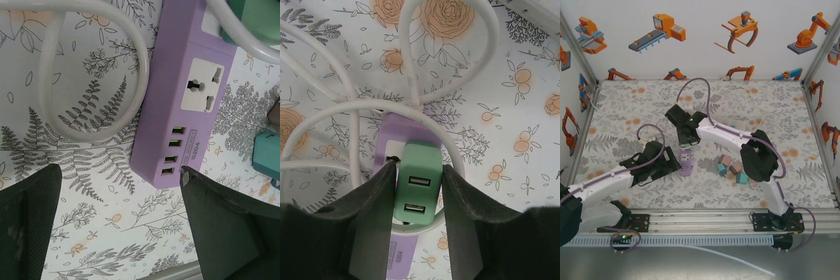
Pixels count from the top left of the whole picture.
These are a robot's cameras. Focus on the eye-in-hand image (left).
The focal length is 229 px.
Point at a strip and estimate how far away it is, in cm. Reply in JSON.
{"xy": [181, 111], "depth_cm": 15.0}
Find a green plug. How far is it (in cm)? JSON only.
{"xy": [269, 17], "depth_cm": 11.8}
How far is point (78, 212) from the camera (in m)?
0.185
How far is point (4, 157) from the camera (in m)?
0.144
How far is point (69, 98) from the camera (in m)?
0.150
